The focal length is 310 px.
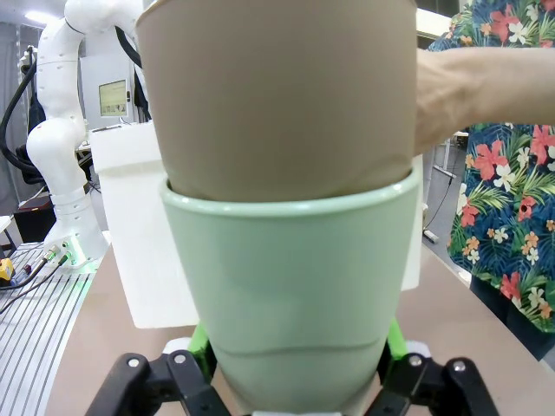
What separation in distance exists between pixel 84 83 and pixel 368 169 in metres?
5.706

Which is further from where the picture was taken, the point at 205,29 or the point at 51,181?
the point at 51,181

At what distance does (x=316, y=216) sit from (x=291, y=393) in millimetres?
66

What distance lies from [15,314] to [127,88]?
284.4 centimetres

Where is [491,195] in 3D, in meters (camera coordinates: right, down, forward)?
(0.414, -0.045, 0.500)

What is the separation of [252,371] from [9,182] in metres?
5.002

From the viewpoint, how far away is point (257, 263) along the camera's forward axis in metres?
0.069

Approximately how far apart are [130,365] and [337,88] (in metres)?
0.098

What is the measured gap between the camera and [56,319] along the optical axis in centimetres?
55.9

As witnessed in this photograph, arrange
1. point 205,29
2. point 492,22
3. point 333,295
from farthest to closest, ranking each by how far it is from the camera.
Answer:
point 492,22 → point 333,295 → point 205,29

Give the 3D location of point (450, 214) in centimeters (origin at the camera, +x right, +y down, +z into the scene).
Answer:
(173.5, -4.2, 277.8)

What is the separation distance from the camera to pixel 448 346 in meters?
0.329

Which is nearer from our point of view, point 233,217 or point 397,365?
point 233,217

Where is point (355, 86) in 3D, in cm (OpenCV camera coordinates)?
(1.5, -2.6, 5.6)

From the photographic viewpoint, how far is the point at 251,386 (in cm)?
9.7

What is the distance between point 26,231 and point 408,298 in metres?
2.450

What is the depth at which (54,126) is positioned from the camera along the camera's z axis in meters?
0.571

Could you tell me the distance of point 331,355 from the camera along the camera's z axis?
84 mm

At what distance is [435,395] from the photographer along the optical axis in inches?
3.23

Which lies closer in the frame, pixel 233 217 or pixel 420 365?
pixel 233 217

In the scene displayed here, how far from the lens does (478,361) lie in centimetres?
29.6

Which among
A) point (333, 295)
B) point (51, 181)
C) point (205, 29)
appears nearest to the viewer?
point (205, 29)

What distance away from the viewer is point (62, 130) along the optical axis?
591 millimetres
